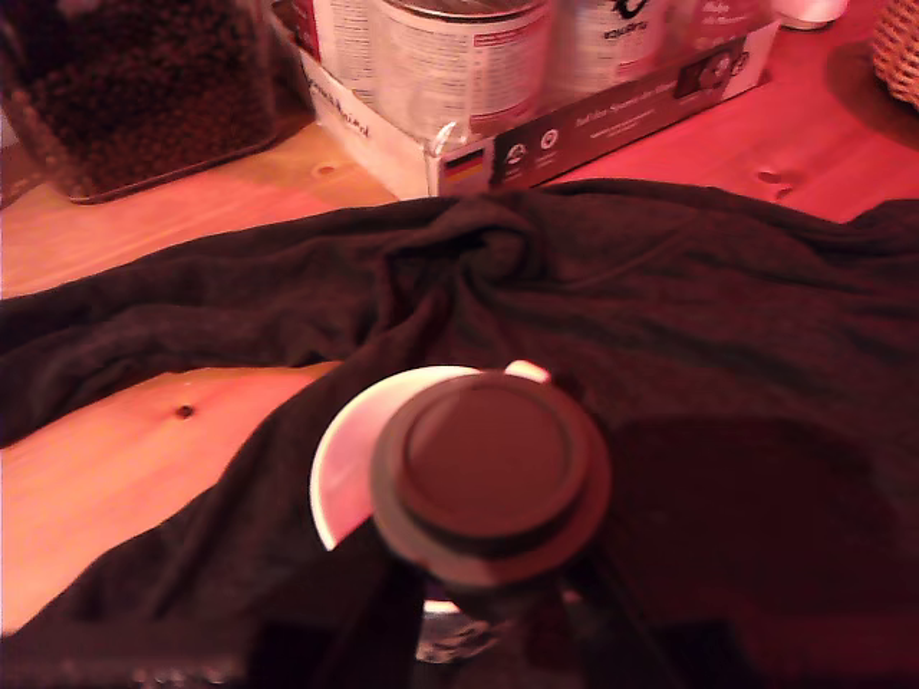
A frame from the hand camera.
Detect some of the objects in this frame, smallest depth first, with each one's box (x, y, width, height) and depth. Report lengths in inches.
1. white object: [309, 362, 241, 188]; 8.2 in
2. black cloth garment: [0, 181, 919, 505]; 12.6 in
3. metal can: [372, 0, 179, 152]; 12.8 in
4. coffee bean container: [0, 0, 276, 202]; 13.8 in
5. metal can: [547, 0, 121, 99]; 14.6 in
6. metal can: [294, 0, 81, 103]; 14.7 in
7. cardboard tray: [299, 22, 479, 178]; 15.3 in

